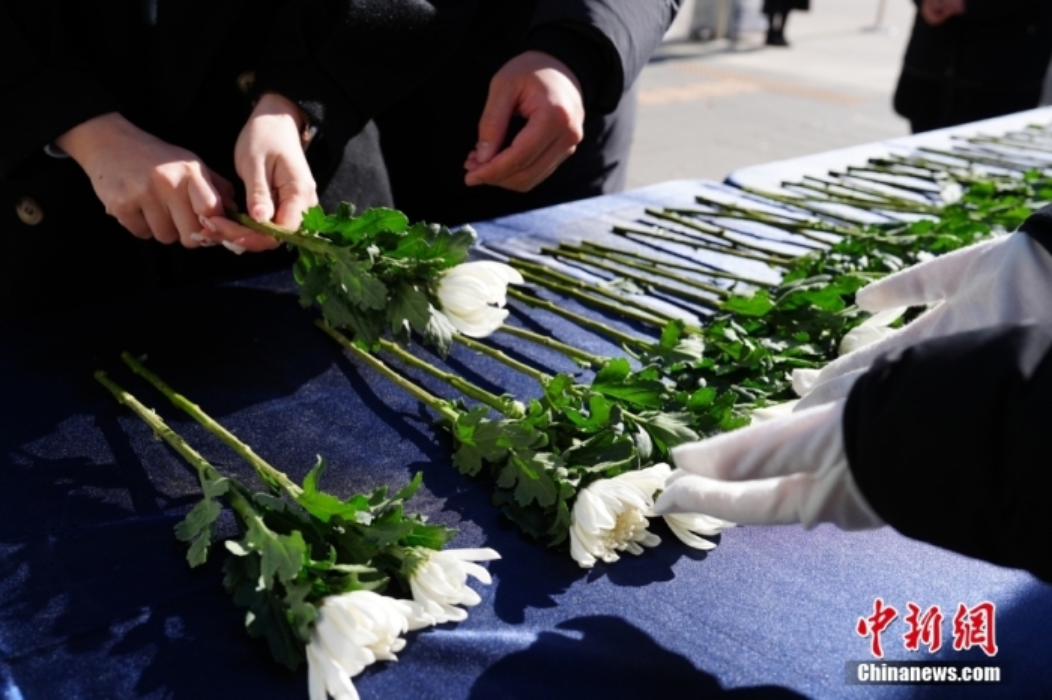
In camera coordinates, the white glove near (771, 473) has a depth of 122 centimetres.
